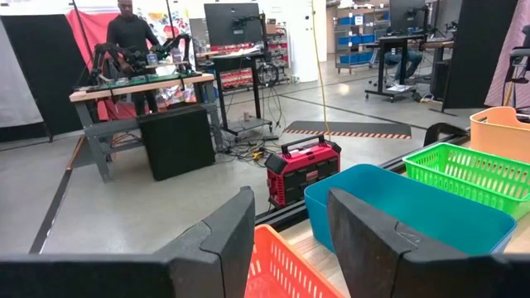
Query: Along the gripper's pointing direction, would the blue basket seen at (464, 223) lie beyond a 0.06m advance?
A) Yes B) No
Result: A
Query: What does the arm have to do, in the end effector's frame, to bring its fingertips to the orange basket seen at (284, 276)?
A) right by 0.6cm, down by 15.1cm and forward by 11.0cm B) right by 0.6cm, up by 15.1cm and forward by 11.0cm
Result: A
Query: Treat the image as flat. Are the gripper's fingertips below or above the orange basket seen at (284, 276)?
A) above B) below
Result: A
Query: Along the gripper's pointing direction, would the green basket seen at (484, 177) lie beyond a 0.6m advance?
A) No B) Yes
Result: A
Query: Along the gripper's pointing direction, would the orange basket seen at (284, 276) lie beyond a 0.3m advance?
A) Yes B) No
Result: B
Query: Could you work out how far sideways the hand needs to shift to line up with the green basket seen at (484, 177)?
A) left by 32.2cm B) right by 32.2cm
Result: B
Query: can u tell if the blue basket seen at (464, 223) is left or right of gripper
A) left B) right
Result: B
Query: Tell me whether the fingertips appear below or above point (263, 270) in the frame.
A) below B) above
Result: B
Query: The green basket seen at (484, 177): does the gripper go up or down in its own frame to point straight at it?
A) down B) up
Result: A
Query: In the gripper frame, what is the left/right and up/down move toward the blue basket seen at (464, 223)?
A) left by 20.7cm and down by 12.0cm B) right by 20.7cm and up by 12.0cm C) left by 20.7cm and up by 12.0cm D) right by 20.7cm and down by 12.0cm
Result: D
